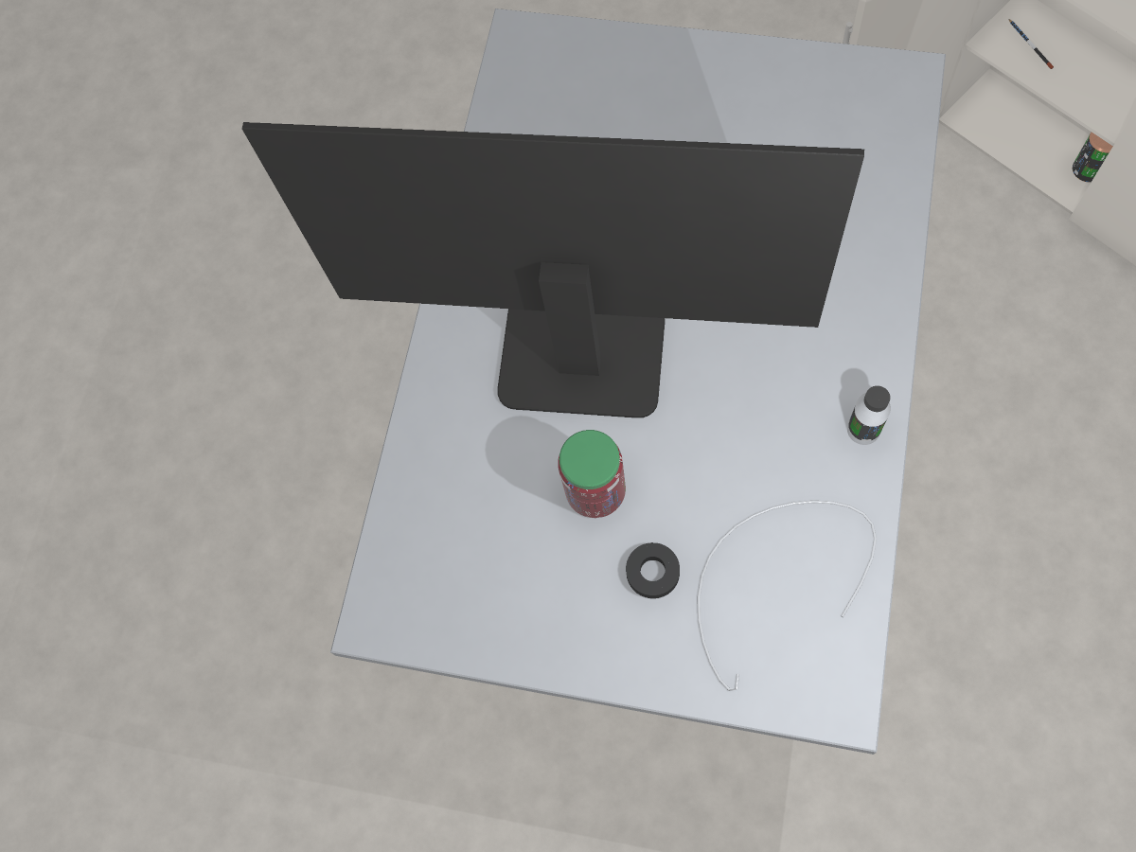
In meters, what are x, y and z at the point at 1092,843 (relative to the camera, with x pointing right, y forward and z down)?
(0.940, 2.124, 0.747)

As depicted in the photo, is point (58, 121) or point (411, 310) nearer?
point (411, 310)

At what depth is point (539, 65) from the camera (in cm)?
181.5

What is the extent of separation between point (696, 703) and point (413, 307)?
4.573 feet

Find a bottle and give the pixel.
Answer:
(869, 416)

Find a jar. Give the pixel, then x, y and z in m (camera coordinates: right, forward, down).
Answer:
[592, 473], at (0.029, 1.437, 0.058)

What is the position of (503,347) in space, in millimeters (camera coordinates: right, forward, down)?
(-90, 1643, -108)

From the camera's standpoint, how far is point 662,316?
4.865 feet

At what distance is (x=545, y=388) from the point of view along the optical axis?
5.298 ft

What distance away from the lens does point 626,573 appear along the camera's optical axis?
150.7 cm

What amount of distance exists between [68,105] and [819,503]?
222.7 centimetres

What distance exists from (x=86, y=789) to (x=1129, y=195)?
2362mm

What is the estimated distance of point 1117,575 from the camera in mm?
2287

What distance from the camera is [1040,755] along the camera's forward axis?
2183 millimetres

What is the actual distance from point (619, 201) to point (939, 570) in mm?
1374

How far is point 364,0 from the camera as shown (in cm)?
292.4

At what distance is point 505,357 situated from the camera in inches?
64.42

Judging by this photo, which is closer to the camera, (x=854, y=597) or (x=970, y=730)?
(x=854, y=597)

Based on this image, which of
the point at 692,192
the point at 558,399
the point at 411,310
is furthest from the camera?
the point at 411,310
